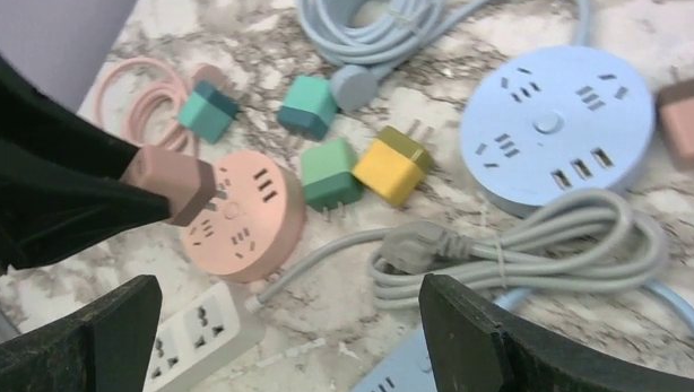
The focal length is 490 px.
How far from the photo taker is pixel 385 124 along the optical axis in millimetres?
397

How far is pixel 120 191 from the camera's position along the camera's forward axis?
0.252 metres

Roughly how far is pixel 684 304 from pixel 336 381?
0.212 m

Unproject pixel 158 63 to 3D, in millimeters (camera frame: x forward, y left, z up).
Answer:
(545, 212, 149)

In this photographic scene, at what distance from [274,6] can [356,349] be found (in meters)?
0.355

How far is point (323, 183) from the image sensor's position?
1.216 ft

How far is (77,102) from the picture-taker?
652 mm

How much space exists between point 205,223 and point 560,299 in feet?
0.898

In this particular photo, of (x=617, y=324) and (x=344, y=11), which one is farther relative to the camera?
(x=344, y=11)

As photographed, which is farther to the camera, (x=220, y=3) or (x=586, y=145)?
(x=220, y=3)

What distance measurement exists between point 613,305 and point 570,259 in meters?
0.044

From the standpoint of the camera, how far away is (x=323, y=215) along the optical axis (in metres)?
0.393

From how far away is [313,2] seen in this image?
0.405 metres

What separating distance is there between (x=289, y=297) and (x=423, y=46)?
0.227 meters

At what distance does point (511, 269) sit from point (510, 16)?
20.3 centimetres

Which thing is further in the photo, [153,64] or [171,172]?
[153,64]

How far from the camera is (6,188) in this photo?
21.1cm

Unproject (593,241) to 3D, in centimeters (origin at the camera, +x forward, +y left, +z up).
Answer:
(29.5, -14.4, -2.7)

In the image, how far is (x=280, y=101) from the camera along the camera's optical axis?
45.7 centimetres

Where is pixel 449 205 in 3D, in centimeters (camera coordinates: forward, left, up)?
(35.0, -7.1, -0.7)

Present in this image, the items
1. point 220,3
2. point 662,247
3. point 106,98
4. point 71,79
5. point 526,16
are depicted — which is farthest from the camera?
point 71,79

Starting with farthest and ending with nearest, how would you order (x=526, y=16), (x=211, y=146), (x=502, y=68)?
(x=211, y=146) → (x=526, y=16) → (x=502, y=68)

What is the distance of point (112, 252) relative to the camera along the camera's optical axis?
19.38 inches
